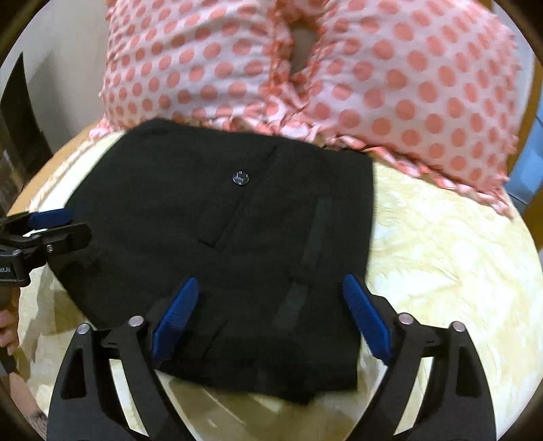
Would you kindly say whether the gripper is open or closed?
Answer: The gripper is open.
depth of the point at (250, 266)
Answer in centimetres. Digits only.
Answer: 12.4
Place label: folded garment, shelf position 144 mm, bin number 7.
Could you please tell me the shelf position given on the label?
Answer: 144 mm
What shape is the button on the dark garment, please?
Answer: The button is round.
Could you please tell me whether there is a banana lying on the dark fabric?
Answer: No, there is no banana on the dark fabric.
